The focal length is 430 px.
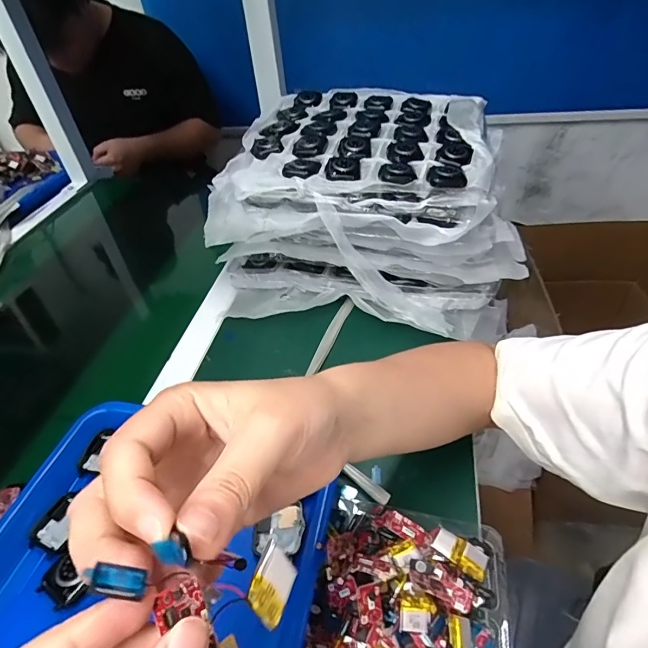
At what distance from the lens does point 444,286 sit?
47.9 cm

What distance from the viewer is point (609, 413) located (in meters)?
0.249

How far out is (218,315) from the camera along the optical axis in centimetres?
53.7

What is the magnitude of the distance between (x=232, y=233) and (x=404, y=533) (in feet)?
1.118

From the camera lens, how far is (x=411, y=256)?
0.477 metres

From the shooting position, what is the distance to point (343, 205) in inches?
17.42

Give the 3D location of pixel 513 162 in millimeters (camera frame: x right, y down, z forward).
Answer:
(457, -389, 1036)

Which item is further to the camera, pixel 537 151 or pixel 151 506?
pixel 537 151

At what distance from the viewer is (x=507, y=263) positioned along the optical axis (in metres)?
0.468

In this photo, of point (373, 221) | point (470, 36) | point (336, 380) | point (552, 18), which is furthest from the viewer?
point (470, 36)

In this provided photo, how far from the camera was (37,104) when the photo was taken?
77.6 centimetres

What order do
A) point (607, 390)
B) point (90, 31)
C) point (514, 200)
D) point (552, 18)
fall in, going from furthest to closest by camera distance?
point (514, 200), point (90, 31), point (552, 18), point (607, 390)

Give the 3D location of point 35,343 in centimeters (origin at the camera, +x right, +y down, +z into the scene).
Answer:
(-113.5, 7.6, 168.6)

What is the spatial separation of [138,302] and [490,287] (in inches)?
33.91

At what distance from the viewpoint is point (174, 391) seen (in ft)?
0.585

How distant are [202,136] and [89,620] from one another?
1077 millimetres

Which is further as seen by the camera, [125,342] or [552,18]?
[125,342]

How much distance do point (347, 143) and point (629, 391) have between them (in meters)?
0.375

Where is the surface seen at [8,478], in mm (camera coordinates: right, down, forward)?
(-655, 321, 892)

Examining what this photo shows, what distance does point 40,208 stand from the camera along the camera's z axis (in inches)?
30.70

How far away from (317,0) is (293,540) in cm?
83.8

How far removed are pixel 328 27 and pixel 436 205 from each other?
1.900 ft

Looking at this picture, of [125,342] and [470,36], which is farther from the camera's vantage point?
[125,342]
